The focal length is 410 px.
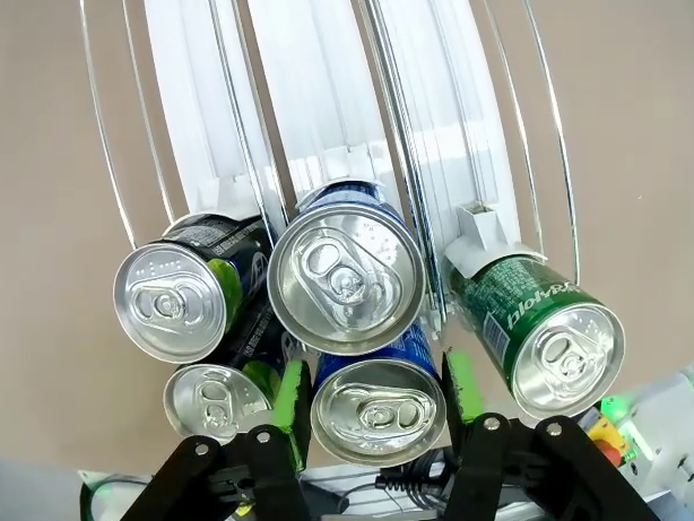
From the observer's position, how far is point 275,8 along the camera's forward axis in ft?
0.745

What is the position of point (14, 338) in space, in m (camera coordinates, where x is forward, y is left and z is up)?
(0.307, 0.333, -0.076)

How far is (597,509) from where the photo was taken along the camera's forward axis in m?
0.067

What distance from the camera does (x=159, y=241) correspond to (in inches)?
5.98

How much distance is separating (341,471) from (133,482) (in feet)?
1.058

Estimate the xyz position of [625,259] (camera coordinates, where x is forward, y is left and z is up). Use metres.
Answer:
(0.270, -0.218, 0.002)

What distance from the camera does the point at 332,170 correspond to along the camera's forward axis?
0.254 meters

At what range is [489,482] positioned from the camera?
0.080 meters

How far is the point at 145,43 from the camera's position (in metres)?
0.237

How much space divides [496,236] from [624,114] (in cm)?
15.6

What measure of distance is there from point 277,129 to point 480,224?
0.137m

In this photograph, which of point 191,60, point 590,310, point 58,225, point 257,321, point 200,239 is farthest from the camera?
point 58,225

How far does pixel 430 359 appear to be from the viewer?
0.159 meters

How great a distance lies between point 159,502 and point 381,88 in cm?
24.2

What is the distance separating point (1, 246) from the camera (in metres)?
0.282

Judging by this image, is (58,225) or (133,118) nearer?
(133,118)

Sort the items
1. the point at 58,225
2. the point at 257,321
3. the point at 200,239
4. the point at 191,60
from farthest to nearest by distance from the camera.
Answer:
1. the point at 58,225
2. the point at 191,60
3. the point at 257,321
4. the point at 200,239

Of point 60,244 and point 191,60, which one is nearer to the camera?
point 191,60

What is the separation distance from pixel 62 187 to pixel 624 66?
0.443 m

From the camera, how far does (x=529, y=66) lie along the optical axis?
236 mm

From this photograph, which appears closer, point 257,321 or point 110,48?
point 257,321

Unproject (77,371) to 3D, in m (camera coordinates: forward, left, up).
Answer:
(0.311, 0.249, -0.101)

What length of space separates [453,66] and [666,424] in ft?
1.707
